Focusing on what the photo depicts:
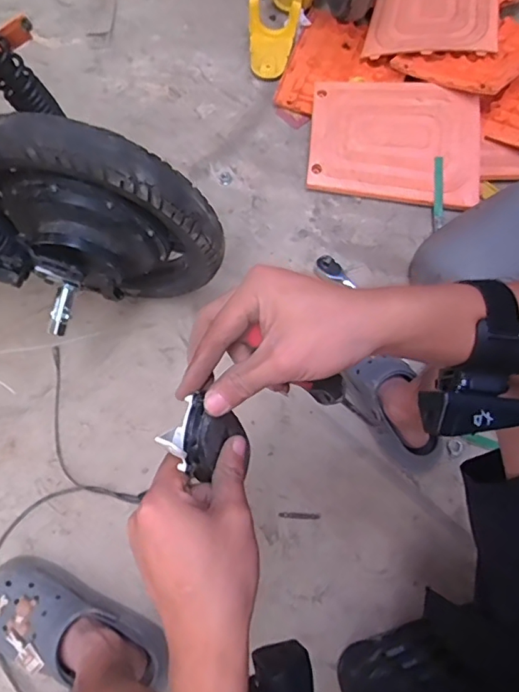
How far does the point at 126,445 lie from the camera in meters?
0.798

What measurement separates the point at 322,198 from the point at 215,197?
21.0cm

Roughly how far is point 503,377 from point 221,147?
0.844 m

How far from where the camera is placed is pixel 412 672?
57.1 centimetres

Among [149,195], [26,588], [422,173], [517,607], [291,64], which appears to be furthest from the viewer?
[291,64]

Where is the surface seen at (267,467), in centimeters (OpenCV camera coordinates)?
(1.2, 18.9, 79.5)

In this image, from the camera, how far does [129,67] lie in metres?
1.091

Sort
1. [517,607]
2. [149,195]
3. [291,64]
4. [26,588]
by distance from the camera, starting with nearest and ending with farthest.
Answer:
1. [517,607]
2. [149,195]
3. [26,588]
4. [291,64]

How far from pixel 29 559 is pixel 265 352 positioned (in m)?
0.618

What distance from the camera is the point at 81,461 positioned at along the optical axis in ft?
2.595

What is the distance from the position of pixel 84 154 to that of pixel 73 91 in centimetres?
67.1

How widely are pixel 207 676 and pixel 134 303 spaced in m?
0.705

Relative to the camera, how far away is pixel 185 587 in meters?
0.276

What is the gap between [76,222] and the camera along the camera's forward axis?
0.641 m

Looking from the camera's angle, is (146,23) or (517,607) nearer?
(517,607)

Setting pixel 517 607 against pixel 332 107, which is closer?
pixel 517 607

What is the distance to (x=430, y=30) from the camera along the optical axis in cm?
104.6

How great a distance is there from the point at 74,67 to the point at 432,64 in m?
0.772

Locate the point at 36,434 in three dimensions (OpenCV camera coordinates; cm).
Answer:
(-35.6, 14.1, 80.6)

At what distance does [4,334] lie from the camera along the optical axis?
0.861 meters

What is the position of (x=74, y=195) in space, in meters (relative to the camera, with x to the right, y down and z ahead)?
(-0.229, -0.186, 0.612)

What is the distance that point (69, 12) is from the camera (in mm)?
1149

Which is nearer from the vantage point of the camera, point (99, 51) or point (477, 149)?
point (477, 149)
